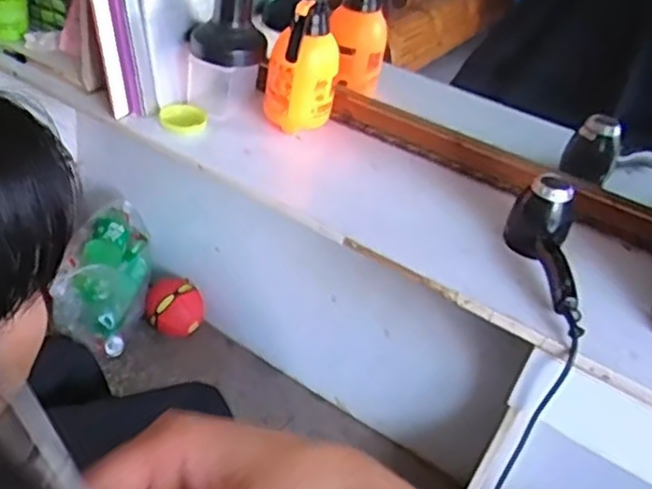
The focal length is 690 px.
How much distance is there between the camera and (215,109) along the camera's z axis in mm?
1336

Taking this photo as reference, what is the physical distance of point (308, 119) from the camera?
1319 millimetres

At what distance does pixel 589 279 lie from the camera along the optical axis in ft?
3.561

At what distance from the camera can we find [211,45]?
1.307 metres

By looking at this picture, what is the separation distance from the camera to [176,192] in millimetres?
1698

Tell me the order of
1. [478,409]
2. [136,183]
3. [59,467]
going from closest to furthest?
[59,467] < [478,409] < [136,183]

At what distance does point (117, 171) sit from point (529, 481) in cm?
123.8

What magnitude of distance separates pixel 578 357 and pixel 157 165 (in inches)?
42.33

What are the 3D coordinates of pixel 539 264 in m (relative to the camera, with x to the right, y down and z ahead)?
(0.309, 0.027, 1.094)

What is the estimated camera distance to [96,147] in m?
1.821

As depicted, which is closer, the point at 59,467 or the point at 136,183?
the point at 59,467

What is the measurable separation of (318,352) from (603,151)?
0.790m

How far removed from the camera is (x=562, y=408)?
1.050 m

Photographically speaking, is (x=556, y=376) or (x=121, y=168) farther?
(x=121, y=168)

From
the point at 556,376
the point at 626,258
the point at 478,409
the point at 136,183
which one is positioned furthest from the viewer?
the point at 136,183

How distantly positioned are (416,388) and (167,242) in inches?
29.13

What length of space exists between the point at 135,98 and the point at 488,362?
35.08 inches

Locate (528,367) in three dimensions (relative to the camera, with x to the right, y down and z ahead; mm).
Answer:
(281, 174, 1051)

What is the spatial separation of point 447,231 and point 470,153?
0.171 metres

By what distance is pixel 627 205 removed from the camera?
120.4 cm

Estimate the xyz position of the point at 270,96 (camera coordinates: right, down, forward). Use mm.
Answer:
(-108, -285, 1327)

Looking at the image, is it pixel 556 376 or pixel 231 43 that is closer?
pixel 556 376

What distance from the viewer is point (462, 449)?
1658mm
